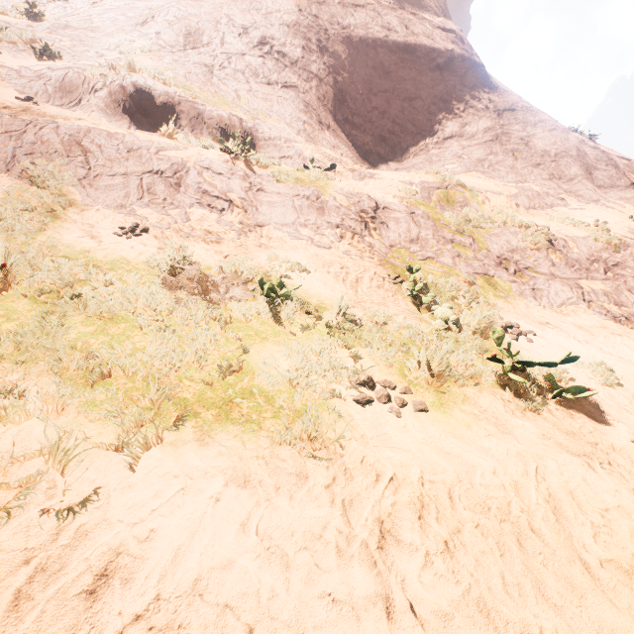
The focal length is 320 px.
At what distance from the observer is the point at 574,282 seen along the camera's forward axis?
26.3 ft

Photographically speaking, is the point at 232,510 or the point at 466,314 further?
the point at 466,314

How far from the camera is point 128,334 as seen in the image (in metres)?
3.11

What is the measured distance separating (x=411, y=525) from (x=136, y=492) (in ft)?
5.32

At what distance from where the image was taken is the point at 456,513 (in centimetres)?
210

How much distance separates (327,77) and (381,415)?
14.4m

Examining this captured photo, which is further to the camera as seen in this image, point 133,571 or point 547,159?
point 547,159

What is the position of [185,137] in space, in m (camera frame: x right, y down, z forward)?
(-3.48, -4.77, 8.41)

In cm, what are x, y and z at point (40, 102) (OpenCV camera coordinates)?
(-704, -545, 805)

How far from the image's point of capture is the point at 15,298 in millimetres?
3256

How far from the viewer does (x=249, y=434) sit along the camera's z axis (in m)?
2.29

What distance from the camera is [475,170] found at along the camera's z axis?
12648mm

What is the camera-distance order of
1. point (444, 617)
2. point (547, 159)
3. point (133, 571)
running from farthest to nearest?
1. point (547, 159)
2. point (444, 617)
3. point (133, 571)

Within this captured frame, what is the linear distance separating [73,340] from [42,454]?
4.49 ft

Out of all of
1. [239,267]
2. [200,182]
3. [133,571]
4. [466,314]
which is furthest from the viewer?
[200,182]

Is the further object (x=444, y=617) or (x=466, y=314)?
(x=466, y=314)

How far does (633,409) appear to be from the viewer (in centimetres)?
412

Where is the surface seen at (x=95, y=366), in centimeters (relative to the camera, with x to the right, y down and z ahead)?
(-179, 40, 256)

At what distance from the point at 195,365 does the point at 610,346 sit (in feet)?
25.5

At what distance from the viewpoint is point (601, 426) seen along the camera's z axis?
3.58 metres

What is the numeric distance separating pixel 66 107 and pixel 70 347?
9158mm

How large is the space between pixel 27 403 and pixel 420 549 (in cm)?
266

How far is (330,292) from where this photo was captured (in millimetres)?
5223
